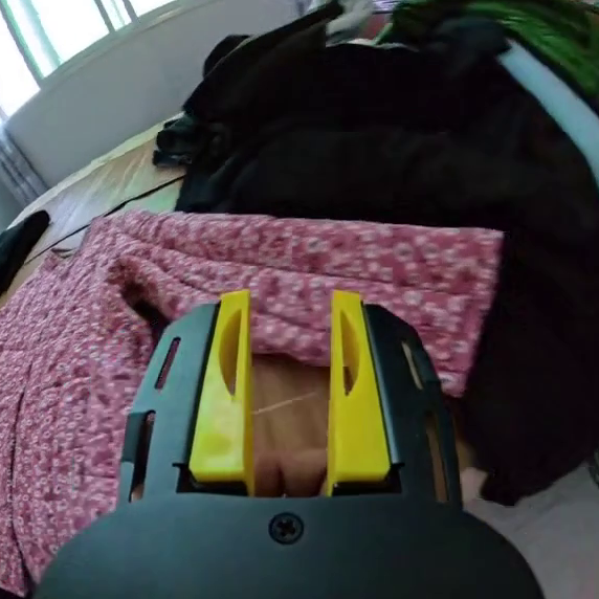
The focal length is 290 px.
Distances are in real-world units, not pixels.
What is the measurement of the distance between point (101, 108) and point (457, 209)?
8.531 feet

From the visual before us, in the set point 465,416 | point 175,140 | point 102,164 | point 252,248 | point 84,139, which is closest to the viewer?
point 465,416

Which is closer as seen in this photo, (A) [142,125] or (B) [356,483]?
(B) [356,483]

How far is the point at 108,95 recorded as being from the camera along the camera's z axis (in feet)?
5.38

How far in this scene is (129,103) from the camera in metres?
1.74

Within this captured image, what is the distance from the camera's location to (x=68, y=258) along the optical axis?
61.4 centimetres

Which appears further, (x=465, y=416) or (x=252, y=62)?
(x=252, y=62)

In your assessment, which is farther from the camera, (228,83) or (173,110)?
(173,110)

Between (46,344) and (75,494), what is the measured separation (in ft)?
0.99

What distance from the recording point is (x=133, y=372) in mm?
310

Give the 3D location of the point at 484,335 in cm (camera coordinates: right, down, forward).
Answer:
(14.8, 2.8, 20.8)

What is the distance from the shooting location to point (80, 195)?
998mm

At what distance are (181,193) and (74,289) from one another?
12.36 inches

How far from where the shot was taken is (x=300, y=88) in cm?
38.1

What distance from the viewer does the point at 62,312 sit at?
1.478 ft

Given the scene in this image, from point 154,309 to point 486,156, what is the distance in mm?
454

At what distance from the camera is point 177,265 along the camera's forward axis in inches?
16.35

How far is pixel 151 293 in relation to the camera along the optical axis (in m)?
0.39

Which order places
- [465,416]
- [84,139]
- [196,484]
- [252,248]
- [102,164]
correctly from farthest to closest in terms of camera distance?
[84,139]
[102,164]
[252,248]
[465,416]
[196,484]

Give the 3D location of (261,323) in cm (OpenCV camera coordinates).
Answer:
(-4.1, 2.5, 31.1)

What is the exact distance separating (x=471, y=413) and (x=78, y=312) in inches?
22.81

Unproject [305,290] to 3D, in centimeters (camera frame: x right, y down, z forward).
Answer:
(0.6, -0.9, 28.7)

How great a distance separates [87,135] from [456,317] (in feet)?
8.95
